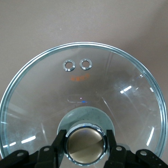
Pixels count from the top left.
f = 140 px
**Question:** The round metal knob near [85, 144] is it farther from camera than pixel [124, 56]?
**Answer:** no

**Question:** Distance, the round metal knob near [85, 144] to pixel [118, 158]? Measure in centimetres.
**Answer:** 4.6 cm

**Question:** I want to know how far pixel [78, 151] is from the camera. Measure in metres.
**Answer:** 0.136 m

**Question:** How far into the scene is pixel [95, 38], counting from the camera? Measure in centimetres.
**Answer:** 35.8 cm

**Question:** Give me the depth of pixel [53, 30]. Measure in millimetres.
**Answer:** 353 mm

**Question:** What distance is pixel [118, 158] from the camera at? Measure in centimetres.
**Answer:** 9.8 cm

